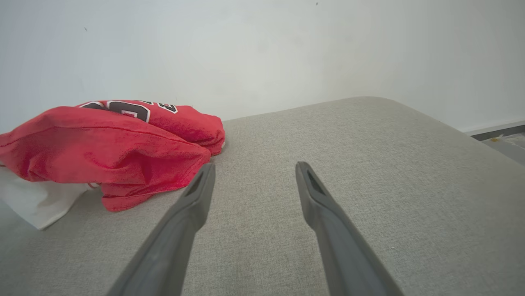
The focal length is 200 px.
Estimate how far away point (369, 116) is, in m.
0.367
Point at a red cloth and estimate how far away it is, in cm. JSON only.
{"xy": [79, 145], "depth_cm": 19.8}
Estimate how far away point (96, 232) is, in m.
0.222
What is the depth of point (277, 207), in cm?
21.7
